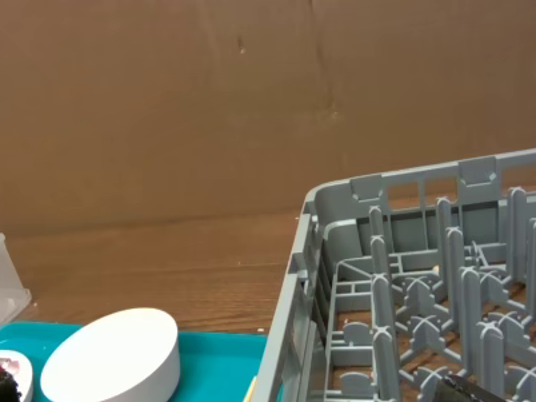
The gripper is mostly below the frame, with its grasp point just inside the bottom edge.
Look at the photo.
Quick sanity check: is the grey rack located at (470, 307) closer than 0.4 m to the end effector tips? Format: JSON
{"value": true}
